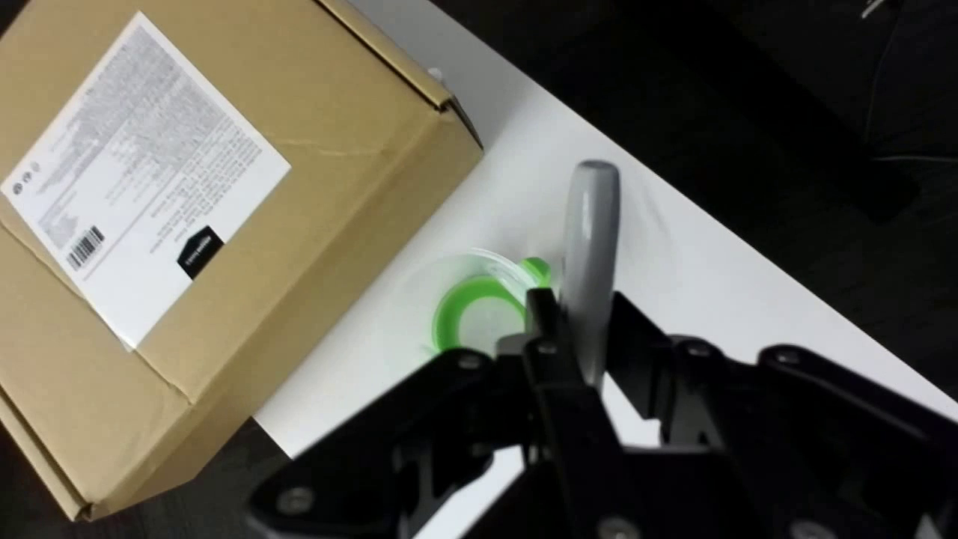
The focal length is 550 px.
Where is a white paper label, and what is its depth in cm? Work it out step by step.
Position in the image: (150, 173)
Edge pixels: (61, 266), (215, 88)
Size in pixels = sqrt((215 - 61)**2 + (266 - 88)**2) = 235 px
True size ~ 13.8 cm
Distance = focal length * true size / size in pixels = 550 * 13.8 / 235 = 32.3 cm
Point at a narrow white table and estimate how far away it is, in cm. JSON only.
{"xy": [710, 300], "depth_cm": 32.0}
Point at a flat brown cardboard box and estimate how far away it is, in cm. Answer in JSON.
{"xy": [322, 216], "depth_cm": 28.6}
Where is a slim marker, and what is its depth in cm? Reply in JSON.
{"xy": [592, 240], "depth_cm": 14.3}
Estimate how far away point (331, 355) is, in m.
0.37
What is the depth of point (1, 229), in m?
0.33
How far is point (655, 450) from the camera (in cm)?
9.8
